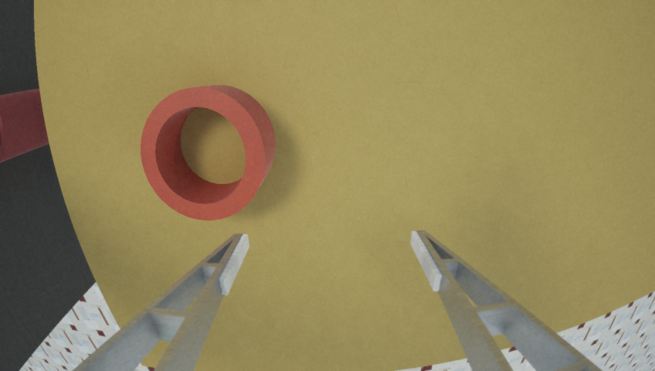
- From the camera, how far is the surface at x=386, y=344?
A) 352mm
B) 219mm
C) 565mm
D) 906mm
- A)
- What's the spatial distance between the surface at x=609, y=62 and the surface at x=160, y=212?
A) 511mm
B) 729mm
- A)
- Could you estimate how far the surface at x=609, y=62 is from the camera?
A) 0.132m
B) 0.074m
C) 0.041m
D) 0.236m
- D)
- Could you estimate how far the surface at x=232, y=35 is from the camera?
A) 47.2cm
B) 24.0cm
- B)
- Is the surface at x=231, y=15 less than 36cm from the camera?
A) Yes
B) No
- A)
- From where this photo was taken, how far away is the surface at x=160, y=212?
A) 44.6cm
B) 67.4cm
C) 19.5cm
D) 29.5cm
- D)
